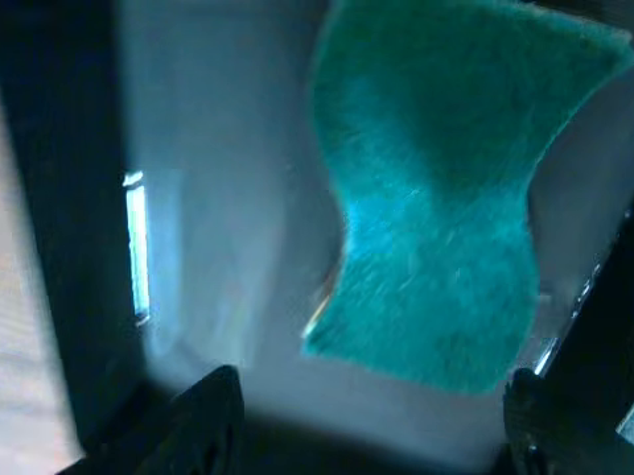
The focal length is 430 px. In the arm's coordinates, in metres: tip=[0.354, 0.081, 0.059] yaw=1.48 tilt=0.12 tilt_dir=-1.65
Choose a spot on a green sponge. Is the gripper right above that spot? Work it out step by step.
Green sponge: at (455, 81)
Spot straight below the gripper: (387, 294)
Gap right in the image ≈ 0.014 m
Gap up in the image ≈ 0.062 m
Image right, in the arm's axes = (cos(yaw), sin(yaw)) = (cos(1.48), sin(1.48)) = (0.091, 0.996)
Image up, in the arm's axes = (-sin(yaw), cos(yaw)) = (-0.996, 0.091)
Move = gap right × image right + gap up × image up = 0.014 × (0.091, 0.996) + 0.062 × (-0.996, 0.091) = (-0.060, 0.020) m
Goal = tip + move = (0.354, 0.081) + (-0.060, 0.020) = (0.294, 0.101) m
Distance to move = √((-0.060)² + 0.020²) = 0.063 m
Lined up (within 0.02 m)? 0.063 ≥ 0.02, so no
